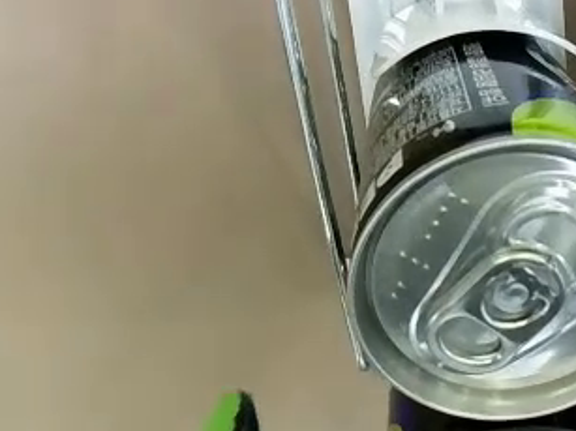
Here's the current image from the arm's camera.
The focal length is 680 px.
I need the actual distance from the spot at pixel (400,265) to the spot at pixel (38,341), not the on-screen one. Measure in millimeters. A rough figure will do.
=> I get 235 millimeters.
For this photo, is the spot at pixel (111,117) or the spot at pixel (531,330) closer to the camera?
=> The spot at pixel (531,330) is nearer.
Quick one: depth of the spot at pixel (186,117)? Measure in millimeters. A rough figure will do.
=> 228 millimeters.
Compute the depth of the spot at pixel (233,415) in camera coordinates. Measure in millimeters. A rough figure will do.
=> Its depth is about 137 millimeters.
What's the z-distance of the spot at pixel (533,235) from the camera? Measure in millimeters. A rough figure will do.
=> 93 millimeters, roughly.
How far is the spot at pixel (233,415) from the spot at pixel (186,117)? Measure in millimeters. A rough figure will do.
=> roughly 119 millimeters
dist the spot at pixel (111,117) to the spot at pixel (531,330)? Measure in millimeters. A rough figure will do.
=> That's roughly 173 millimeters.
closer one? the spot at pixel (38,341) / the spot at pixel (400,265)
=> The spot at pixel (400,265), I think.
